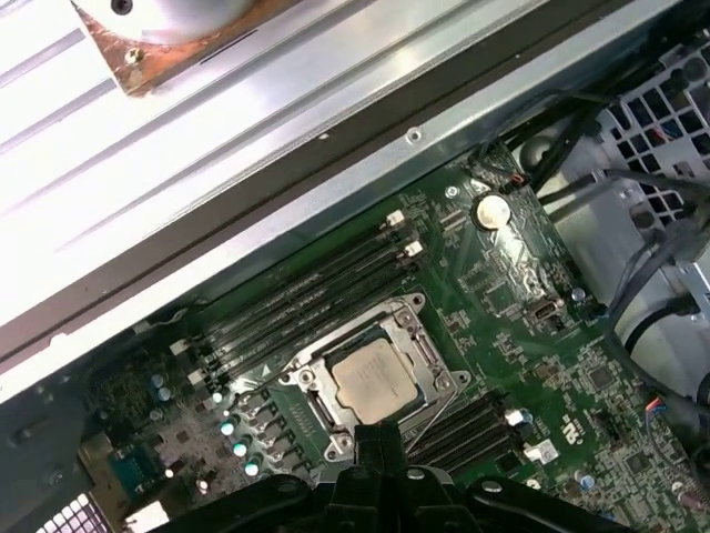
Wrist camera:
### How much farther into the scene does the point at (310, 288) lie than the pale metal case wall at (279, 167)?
14.9cm

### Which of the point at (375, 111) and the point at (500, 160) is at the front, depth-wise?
the point at (375, 111)

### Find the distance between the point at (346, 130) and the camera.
12.0cm

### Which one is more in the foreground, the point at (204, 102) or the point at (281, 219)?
the point at (281, 219)

